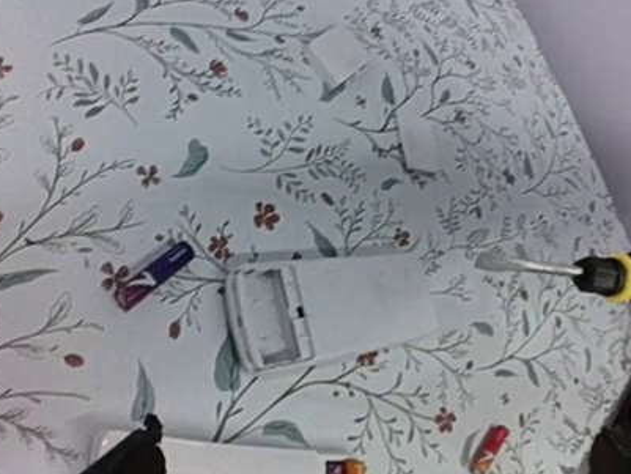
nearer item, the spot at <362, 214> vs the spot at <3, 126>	the spot at <3, 126>
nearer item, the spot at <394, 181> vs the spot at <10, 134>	the spot at <10, 134>
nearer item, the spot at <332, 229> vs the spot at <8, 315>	the spot at <8, 315>
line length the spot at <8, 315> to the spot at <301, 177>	182 mm
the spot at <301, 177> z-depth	315 mm
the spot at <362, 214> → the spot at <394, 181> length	46 mm
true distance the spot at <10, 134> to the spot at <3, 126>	5 mm
